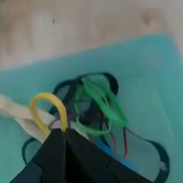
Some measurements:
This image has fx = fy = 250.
Question: Measured from the camera, is the surface at 55,142 farther than the surface at 165,35? Answer in JSON.
Answer: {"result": false}

Question: Distance of the surface at 84,113 from camera < 18 inches? Answer in JSON.
Answer: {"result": true}

Question: Checking: how far is the surface at 108,25 from my camera right now? (in inches) Answer in JSON.
Answer: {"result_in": 14.1}

Question: the surface at 142,157 vs the surface at 117,15, which is further away
Answer in JSON.
Answer: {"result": "surface at 117,15"}

Question: Find the distance between the surface at 52,61 and the camera. (in inches) Answer in JSON.
Answer: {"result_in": 13.1}

